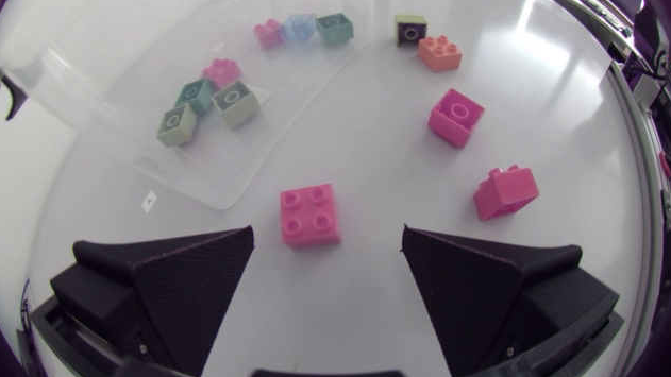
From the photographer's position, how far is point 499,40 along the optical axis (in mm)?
208

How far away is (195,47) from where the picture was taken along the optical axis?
11.24 inches

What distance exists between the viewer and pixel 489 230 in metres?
0.131

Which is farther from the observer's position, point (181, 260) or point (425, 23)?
point (425, 23)

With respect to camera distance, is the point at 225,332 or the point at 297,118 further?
the point at 297,118

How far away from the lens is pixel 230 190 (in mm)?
166

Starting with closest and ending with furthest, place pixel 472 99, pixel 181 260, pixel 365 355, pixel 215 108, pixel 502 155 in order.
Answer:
pixel 181 260, pixel 365 355, pixel 502 155, pixel 472 99, pixel 215 108

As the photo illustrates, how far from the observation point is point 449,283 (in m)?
0.069

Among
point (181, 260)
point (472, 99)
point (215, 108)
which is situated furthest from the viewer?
point (215, 108)

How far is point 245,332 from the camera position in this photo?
125mm

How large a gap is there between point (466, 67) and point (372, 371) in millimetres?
261

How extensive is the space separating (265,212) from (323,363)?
0.104 m

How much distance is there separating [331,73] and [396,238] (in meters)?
0.155

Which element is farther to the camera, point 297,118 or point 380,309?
point 297,118

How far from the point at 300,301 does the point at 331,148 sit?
0.345 ft

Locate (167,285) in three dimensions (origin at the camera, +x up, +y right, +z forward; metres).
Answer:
(-0.026, -0.042, 0.047)

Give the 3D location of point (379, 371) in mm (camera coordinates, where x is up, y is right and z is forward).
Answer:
(-105, 26, 107)

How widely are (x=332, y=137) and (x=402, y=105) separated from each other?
0.063 meters

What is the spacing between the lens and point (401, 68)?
0.197 meters

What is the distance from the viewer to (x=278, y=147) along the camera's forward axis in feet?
0.580

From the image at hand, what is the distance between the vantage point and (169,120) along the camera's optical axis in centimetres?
17.8

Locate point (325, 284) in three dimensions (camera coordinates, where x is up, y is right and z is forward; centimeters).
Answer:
(-5.6, -0.5, 13.4)

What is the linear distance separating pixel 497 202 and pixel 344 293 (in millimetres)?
101
